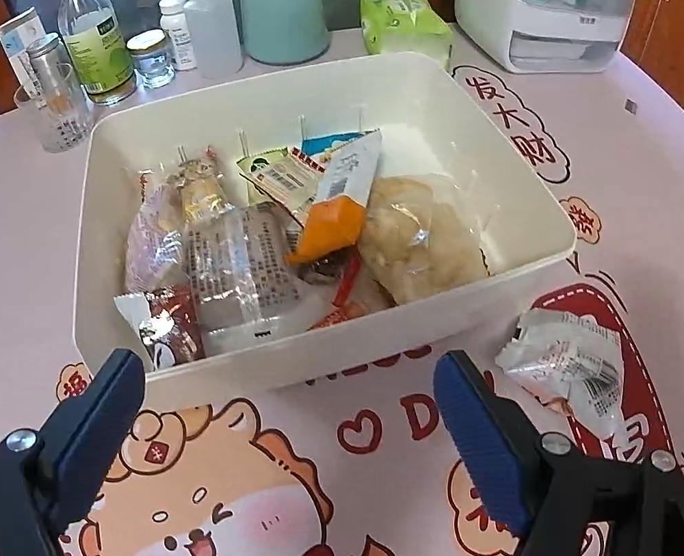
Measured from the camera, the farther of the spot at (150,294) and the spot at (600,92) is the spot at (600,92).
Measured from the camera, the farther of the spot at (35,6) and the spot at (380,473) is the spot at (35,6).
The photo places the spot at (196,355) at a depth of 25.4 centimeters.
